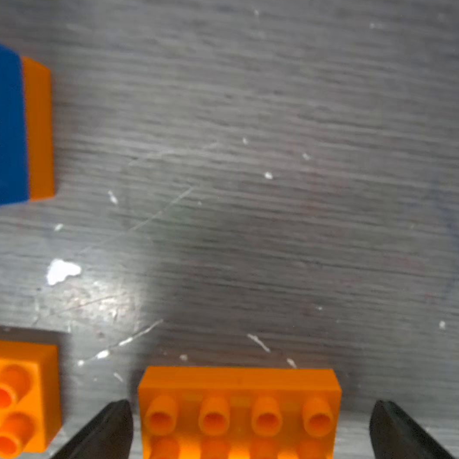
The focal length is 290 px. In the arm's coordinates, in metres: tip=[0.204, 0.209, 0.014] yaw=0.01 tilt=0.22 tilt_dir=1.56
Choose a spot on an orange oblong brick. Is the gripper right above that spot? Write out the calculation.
Orange oblong brick: pixel (239, 422)
Going straight down, the gripper lands at: (261, 414)
Error right in the picture ≈ -0.006 m
Error up in the picture ≈ 0.002 m
Picture right, in the arm's axes = (cos(yaw), sin(yaw)) = (cos(0.01), sin(0.01)) = (1.000, 0.010)
Picture up, in the arm's axes = (-sin(yaw), cos(yaw)) = (-0.010, 1.000)
Move = error right × picture right + error up × picture up = -0.006 × (1.000, 0.010) + 0.002 × (-0.010, 1.000) = (-0.006, 0.002) m
New position = tip + move = (0.204, 0.209) + (-0.006, 0.002) = (0.198, 0.211) m
Distance to move = √((-0.006)² + 0.002²) = 0.006 m
Lined up (within 0.02 m)? 0.006 < 0.02, so yes
